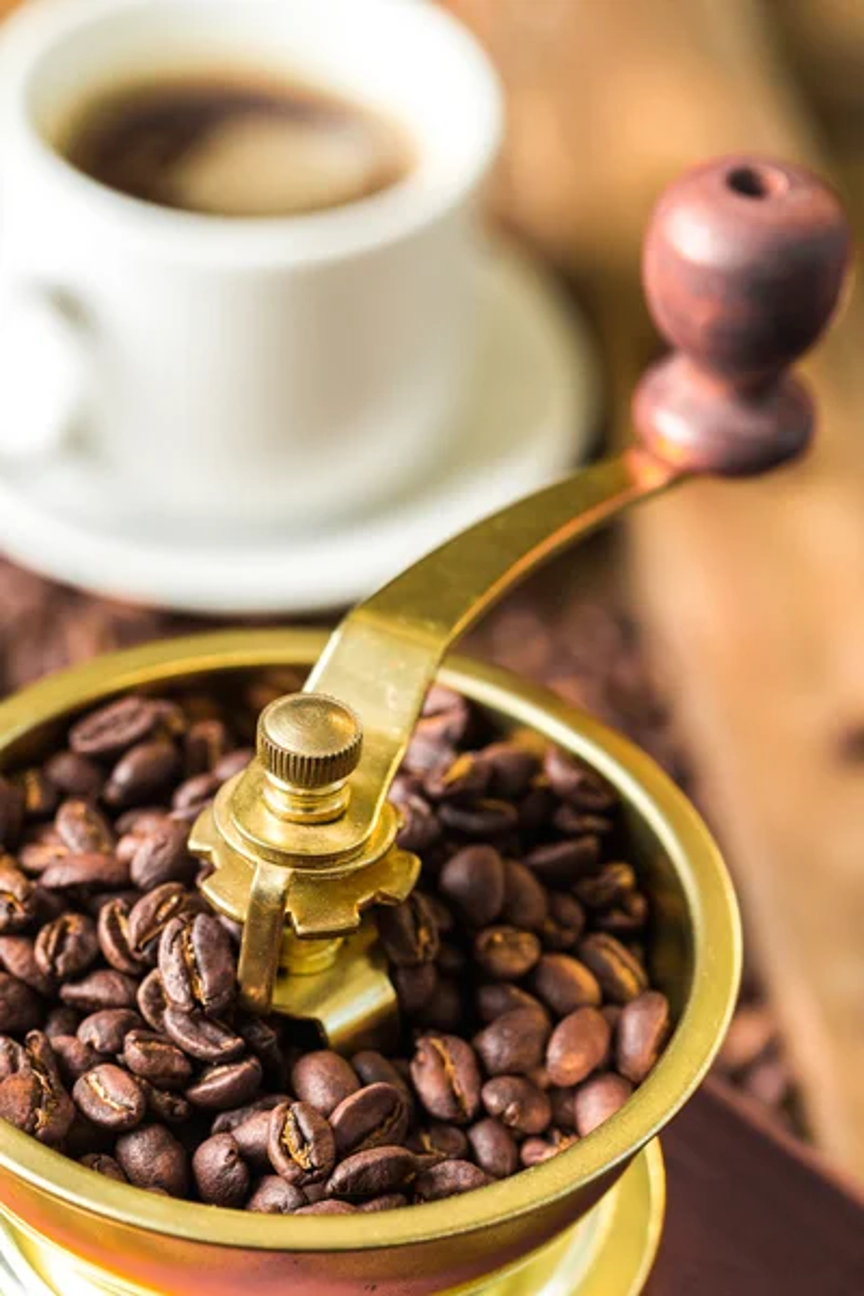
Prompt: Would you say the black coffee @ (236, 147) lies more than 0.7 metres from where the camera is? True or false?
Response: False.

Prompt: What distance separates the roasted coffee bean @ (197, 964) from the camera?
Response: Roughly 0.288 metres.

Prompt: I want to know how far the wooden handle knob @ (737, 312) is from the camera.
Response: Roughly 0.318 metres.

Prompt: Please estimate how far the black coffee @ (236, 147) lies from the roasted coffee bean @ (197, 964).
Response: Roughly 0.262 metres.

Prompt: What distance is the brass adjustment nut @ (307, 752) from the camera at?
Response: Roughly 0.275 metres.

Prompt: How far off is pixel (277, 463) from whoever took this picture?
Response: Roughly 0.503 metres.

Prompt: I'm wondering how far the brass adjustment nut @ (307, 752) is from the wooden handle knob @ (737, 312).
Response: Roughly 0.082 metres.

